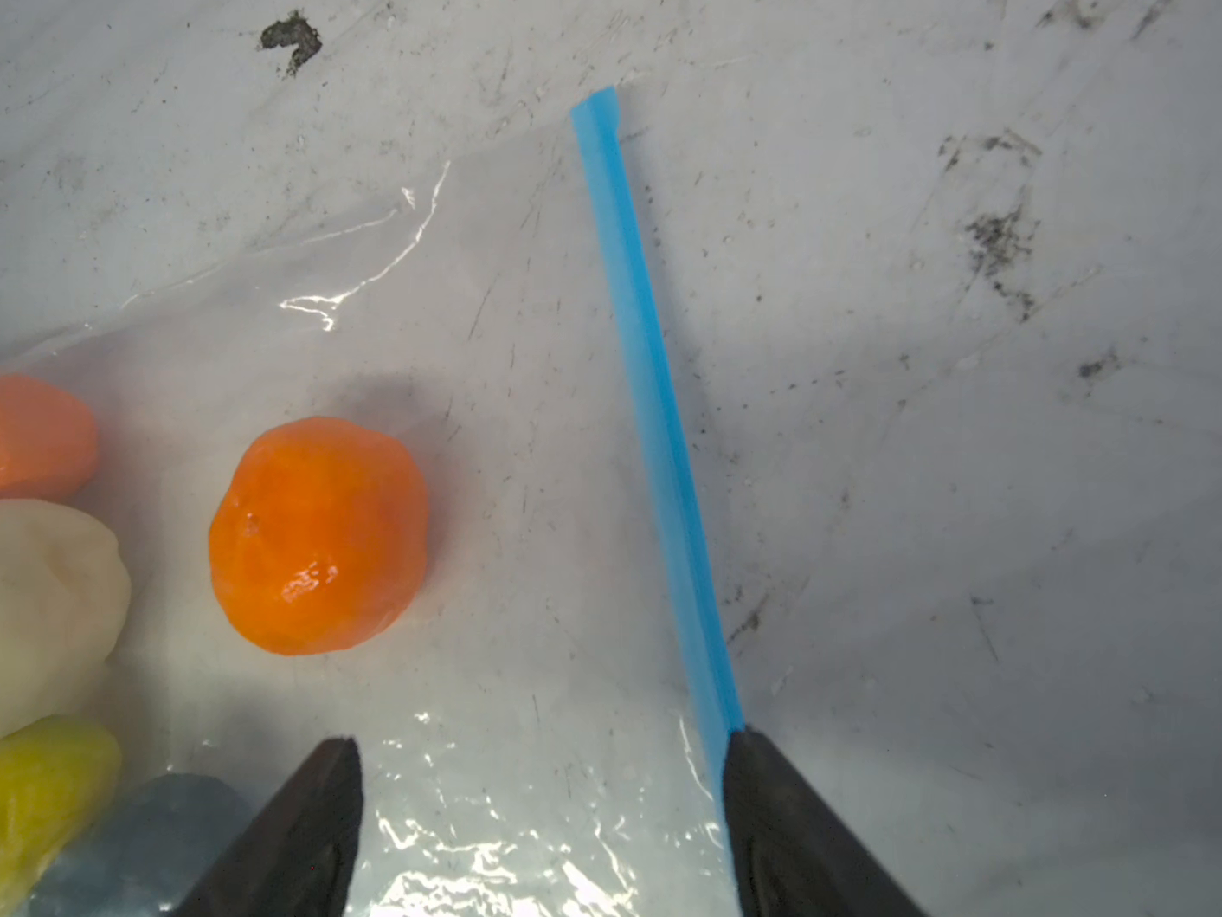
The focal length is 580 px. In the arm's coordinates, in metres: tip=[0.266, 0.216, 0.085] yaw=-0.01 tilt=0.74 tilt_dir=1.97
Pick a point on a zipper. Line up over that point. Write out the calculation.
Zipper: at (651, 379)
Where the gripper would land: (615, 679)
Error right in the picture ≈ 0.013 m
Error up in the picture ≈ 0.077 m
Picture right, in the arm's axes = (cos(yaw), sin(yaw)) = (cos(-0.01), sin(-0.01)) = (1.000, -0.010)
Picture up, in the arm's axes = (-sin(yaw), cos(yaw)) = (0.010, 1.000)
Move = error right × picture right + error up × picture up = 0.013 × (1.000, -0.010) + 0.077 × (0.010, 1.000) = (0.014, 0.077) m
Goal = tip + move = (0.266, 0.216) + (0.014, 0.077) = (0.280, 0.293) m
Length of the move = √(0.014² + 0.077²) = 0.078 m
Lined up to begin with (within 0.02 m)? 0.078 ≥ 0.02, so no
